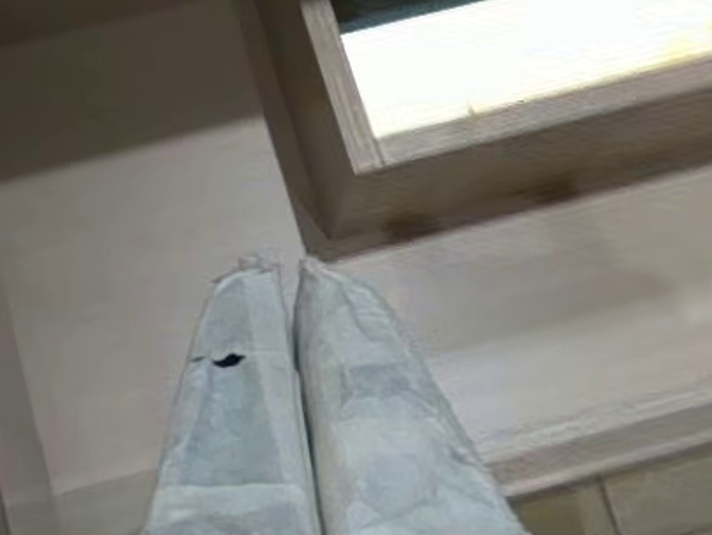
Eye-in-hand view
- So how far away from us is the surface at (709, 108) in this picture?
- ~29.7 in
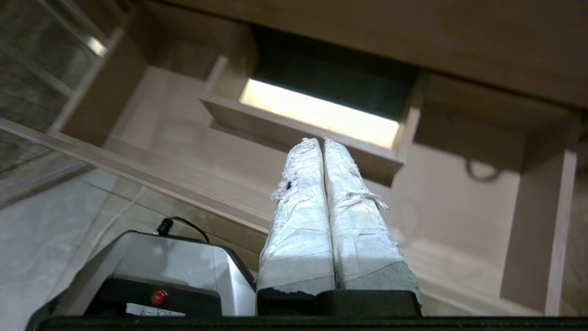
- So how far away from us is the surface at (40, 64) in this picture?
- ~44.1 in
